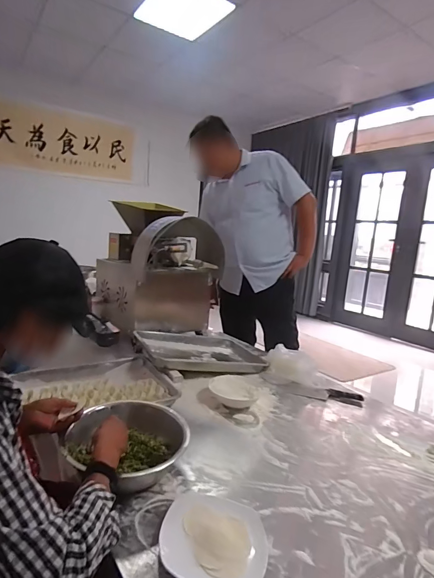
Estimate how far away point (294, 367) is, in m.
1.280
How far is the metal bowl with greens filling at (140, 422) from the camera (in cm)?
78.2
